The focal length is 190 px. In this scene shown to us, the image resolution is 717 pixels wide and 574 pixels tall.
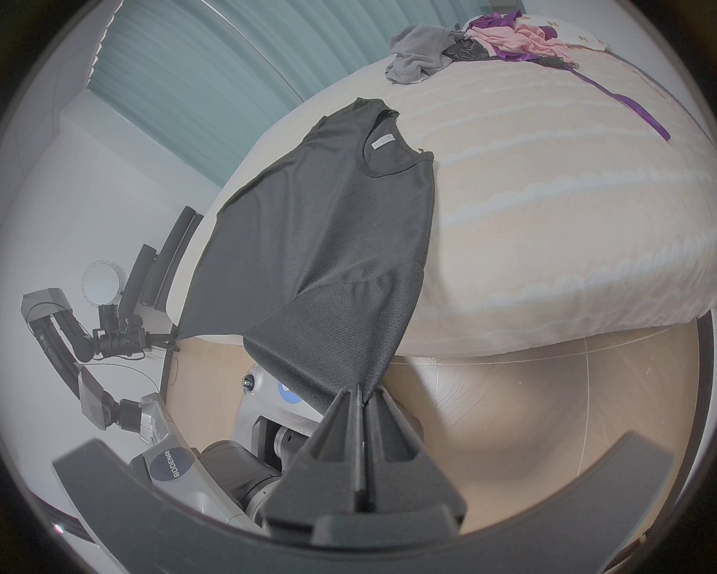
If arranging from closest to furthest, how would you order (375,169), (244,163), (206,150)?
(375,169) < (244,163) < (206,150)

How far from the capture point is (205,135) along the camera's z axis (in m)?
1.367

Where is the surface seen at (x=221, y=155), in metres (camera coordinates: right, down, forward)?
(-1.563, -1.503, 1.650)

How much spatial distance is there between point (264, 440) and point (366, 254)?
525mm

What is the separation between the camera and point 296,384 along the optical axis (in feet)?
0.424

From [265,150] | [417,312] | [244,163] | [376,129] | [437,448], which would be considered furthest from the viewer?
[244,163]

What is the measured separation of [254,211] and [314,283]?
0.288 meters

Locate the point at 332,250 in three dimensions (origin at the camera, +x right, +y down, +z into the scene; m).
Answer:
(-0.024, -0.034, 0.179)

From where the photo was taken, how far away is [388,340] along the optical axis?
0.107 metres

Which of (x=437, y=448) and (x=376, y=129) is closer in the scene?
(x=376, y=129)

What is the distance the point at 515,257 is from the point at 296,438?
20.30 inches

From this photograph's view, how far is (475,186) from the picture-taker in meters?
0.137

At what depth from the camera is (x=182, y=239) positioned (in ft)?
5.478

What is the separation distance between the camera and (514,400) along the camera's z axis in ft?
1.107

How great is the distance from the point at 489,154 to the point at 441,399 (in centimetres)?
51.4

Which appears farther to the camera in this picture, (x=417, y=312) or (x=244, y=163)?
(x=244, y=163)

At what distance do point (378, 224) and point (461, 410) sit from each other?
488mm

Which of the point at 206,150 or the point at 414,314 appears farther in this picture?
the point at 206,150

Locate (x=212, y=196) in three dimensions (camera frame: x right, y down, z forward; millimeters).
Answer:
(-1902, -1177, 2009)

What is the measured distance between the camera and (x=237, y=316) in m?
0.253

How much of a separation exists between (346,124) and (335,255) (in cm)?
27.8

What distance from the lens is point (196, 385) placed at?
112.3 centimetres

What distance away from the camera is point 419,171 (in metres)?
0.162
